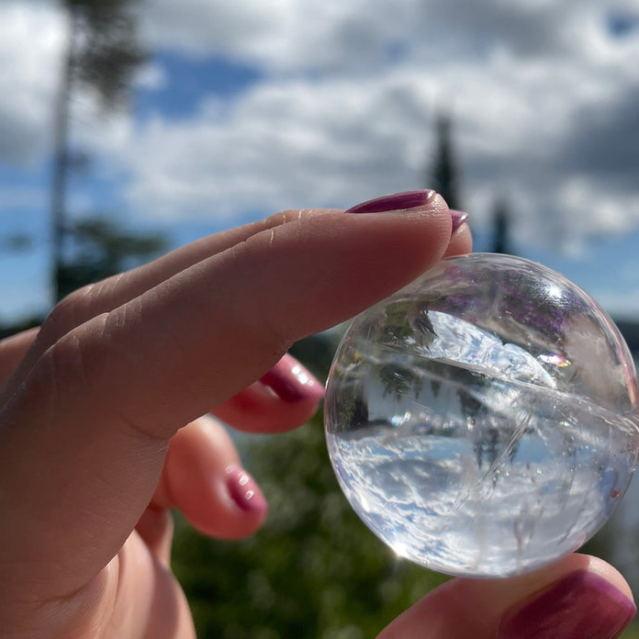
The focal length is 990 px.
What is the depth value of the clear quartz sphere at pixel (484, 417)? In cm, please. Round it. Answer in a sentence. The distance from the camera to the clear quartz sphere at pixel (484, 417) is 12 cm.
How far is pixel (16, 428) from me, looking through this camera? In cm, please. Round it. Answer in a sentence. From the lens, pixel (16, 428) is about 11 cm away.
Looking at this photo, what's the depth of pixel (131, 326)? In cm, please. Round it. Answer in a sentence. Pixel (131, 326) sits 11 cm from the camera.
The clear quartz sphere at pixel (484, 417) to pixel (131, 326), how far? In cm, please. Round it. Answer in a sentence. The vector from the clear quartz sphere at pixel (484, 417) to pixel (131, 326) has a length of 4 cm.
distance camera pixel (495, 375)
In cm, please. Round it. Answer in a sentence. Pixel (495, 375) sits 12 cm from the camera.
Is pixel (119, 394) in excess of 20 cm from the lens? no
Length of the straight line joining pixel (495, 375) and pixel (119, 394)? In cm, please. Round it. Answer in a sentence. The vector from pixel (495, 375) to pixel (119, 394) has a length of 4 cm.
